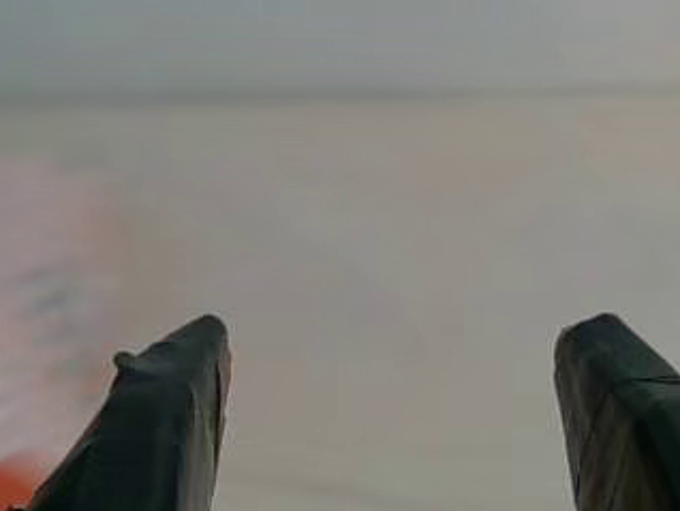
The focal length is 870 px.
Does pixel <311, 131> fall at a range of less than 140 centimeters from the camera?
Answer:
yes
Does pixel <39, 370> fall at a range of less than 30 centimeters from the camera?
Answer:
no
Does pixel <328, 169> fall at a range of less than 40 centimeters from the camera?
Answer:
no
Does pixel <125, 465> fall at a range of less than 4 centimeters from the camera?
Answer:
no
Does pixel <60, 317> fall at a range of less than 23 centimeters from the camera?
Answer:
no
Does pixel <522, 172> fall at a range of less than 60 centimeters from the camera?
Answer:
no
